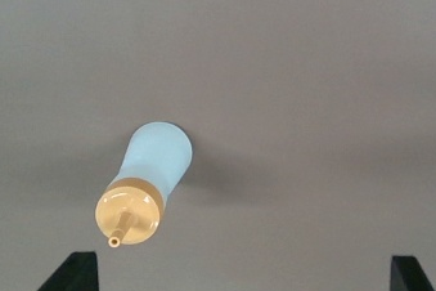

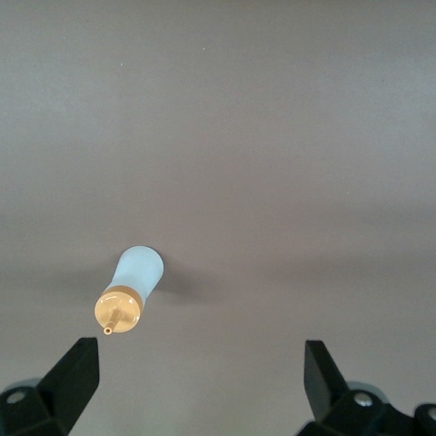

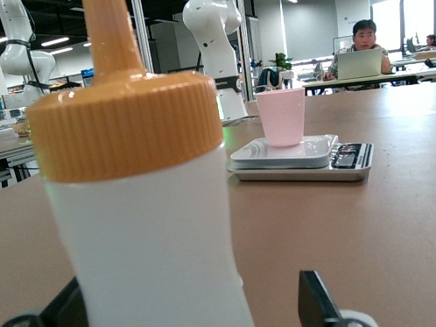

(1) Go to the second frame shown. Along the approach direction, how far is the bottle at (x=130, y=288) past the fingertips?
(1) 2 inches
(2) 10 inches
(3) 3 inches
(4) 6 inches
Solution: (2) 10 inches
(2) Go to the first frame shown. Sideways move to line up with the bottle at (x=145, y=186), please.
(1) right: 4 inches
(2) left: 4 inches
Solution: (2) left: 4 inches
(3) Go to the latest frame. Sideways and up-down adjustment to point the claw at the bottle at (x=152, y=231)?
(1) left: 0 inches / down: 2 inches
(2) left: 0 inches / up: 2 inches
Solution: (2) left: 0 inches / up: 2 inches
